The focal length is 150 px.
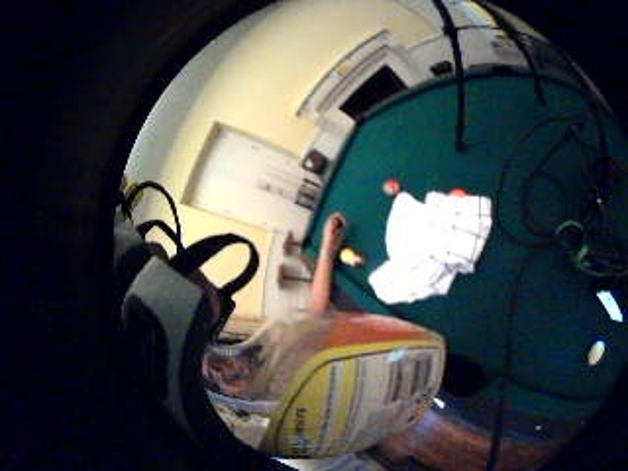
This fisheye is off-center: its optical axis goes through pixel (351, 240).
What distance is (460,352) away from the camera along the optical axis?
0.238 metres

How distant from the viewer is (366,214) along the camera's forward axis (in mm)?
640

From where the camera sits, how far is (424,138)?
46.5cm

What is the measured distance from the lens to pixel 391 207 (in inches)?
21.06

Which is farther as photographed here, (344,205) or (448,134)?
(344,205)

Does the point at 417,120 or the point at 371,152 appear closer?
the point at 417,120

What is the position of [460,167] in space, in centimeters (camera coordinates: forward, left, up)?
(34.4, -32.0, 21.6)

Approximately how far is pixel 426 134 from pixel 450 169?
219mm

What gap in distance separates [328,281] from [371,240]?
26.6 centimetres

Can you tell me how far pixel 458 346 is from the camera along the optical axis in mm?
248

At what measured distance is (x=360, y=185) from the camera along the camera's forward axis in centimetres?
73.0

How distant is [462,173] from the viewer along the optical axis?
33.9 cm

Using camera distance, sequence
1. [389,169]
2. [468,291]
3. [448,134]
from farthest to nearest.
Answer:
[389,169], [448,134], [468,291]

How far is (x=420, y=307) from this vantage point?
355 millimetres

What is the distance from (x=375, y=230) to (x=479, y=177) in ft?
1.299

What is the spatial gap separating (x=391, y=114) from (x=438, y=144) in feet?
1.545

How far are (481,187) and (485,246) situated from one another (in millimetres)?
160

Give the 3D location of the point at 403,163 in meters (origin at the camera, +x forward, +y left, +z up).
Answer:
(0.533, -0.206, 0.308)

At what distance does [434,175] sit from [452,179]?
0.065 meters

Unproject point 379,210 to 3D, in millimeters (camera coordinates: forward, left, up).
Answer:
(578, -111, 118)

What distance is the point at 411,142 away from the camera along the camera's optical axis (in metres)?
0.518

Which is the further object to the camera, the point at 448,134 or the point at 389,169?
the point at 389,169

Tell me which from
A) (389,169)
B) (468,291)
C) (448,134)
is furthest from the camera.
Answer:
(389,169)
